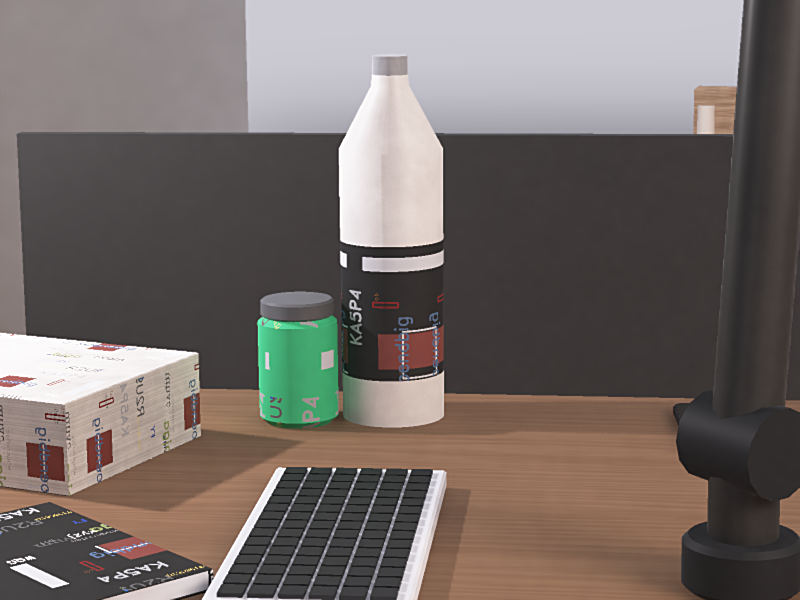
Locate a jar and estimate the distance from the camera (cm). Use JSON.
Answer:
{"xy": [298, 360], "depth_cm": 163.1}

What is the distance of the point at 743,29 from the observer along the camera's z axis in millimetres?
1186

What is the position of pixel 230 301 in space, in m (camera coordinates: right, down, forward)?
(-0.185, 0.002, 2.119)

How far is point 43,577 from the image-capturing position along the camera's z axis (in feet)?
4.04

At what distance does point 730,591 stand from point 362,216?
53.8 cm

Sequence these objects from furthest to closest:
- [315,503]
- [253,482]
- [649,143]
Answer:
[649,143] > [253,482] > [315,503]

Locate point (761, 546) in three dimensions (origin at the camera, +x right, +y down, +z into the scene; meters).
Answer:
(0.226, 0.154, 1.217)

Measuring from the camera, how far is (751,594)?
3.959 ft

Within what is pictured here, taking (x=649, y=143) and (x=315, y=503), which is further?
(x=649, y=143)

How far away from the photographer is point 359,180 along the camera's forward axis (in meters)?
1.62

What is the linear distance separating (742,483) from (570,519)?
21.6cm

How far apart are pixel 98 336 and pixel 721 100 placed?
1333mm

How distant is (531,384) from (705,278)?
0.22 metres

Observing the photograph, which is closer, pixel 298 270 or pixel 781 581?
pixel 781 581

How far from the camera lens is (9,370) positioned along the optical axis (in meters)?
1.55

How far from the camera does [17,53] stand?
520.0 cm

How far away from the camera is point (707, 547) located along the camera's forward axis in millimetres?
1217

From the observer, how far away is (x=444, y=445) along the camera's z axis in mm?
1591
